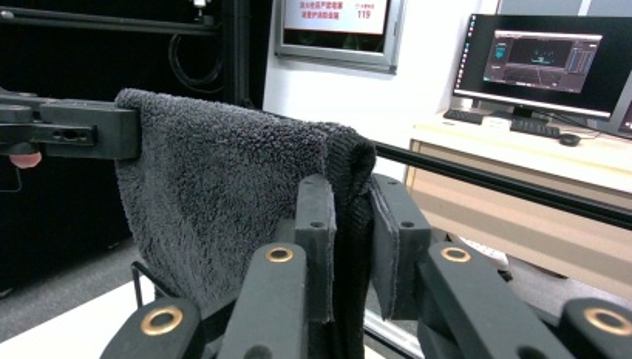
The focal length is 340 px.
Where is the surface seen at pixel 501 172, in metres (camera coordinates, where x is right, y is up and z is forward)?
(0.639, 0.024, 1.144)

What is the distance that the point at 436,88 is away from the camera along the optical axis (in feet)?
4.704

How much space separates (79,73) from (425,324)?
136.6 centimetres

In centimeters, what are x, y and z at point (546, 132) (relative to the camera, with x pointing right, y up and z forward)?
(87.6, 17.9, 125.9)

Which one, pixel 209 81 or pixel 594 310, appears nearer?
pixel 594 310

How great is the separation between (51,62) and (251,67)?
68.8 centimetres

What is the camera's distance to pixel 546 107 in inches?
53.74

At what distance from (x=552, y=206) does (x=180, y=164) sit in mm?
934

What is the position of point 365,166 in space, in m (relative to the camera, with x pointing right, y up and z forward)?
(0.014, 0.004, 0.098)

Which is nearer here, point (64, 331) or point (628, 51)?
point (64, 331)

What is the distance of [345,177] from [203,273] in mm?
112

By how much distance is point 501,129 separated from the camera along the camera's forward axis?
124.0 centimetres

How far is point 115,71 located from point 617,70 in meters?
1.808

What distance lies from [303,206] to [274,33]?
163.3cm

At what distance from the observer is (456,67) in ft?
5.080

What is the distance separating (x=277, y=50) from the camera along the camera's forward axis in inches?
62.06

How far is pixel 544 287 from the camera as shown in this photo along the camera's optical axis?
1543 millimetres

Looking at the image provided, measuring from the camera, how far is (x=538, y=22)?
131.6cm

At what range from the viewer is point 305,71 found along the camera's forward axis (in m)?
1.548

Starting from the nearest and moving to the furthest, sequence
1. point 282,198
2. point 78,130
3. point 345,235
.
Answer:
point 345,235
point 282,198
point 78,130

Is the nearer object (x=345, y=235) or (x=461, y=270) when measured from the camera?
(x=461, y=270)

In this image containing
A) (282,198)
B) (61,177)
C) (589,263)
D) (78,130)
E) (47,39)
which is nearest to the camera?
(282,198)

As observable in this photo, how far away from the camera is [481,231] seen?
4.225 feet
